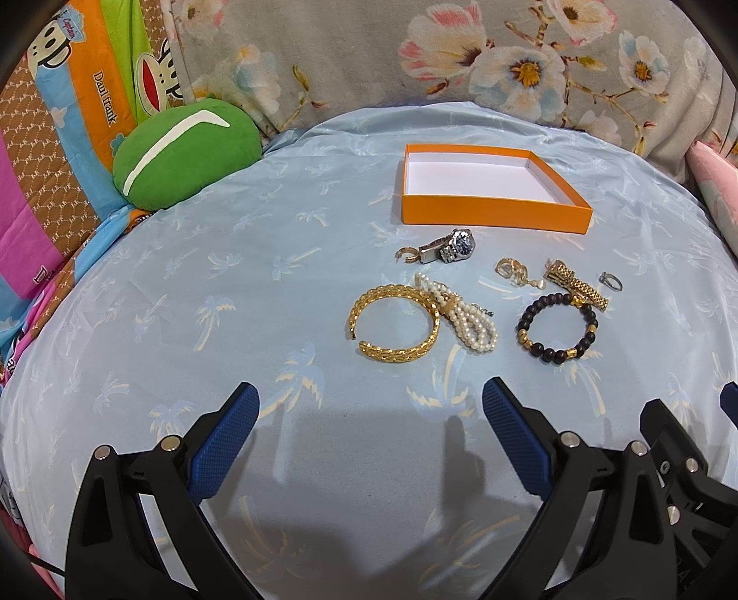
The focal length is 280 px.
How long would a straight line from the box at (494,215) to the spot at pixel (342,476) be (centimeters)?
25.0 centimeters
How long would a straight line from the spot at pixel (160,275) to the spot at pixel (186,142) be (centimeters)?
37.2 centimeters
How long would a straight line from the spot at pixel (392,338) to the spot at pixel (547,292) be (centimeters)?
12.6 centimeters
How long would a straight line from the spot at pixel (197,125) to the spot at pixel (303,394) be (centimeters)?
62.5 centimeters
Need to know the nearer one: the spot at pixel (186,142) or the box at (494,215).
The box at (494,215)
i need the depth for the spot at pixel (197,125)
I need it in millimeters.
448 millimeters
